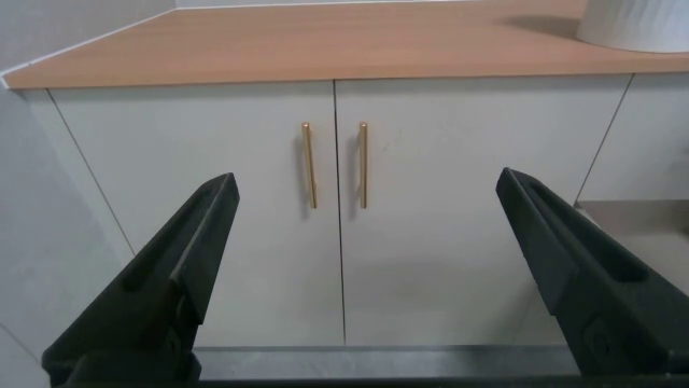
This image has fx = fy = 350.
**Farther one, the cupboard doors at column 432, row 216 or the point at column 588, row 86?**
cupboard doors at column 432, row 216

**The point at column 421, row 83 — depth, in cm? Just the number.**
46.0

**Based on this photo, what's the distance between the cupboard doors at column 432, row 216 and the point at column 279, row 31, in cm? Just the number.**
43.3

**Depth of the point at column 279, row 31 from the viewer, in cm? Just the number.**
64.5

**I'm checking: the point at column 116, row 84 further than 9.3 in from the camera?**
Yes

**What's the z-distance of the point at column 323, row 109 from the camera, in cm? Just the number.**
48.3

